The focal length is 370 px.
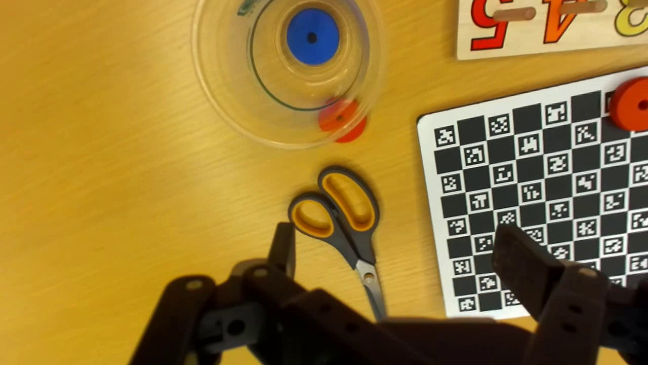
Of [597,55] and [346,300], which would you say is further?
[346,300]

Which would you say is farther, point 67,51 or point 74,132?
point 74,132

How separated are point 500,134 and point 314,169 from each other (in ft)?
0.489

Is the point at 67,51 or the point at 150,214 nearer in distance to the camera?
the point at 67,51

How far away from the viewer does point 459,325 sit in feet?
0.311

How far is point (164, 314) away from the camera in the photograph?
9.5 centimetres

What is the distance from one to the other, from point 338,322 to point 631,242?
330mm

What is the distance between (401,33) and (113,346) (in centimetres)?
45.6

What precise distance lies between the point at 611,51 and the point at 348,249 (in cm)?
24.7

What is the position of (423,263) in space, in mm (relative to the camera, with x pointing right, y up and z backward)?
(92, -74, -349)

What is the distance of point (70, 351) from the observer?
443 mm

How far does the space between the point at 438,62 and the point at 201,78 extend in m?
0.181

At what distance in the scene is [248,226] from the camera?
0.348 meters

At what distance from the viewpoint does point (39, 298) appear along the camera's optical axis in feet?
1.354

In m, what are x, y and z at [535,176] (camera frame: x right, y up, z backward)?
(0.166, 0.007, -0.294)

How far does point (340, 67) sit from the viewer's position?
27.8 centimetres

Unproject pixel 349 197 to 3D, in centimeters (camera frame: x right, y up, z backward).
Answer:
(2.1, -1.1, -32.5)

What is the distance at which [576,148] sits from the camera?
0.283 metres

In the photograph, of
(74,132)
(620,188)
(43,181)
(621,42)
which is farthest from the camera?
(43,181)

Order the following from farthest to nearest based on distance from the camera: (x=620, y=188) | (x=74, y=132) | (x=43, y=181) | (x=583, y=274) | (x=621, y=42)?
(x=43, y=181), (x=74, y=132), (x=620, y=188), (x=621, y=42), (x=583, y=274)

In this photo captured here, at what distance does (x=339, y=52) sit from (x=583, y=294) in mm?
222

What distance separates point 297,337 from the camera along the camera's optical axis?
9.2cm

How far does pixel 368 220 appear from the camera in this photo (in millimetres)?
329
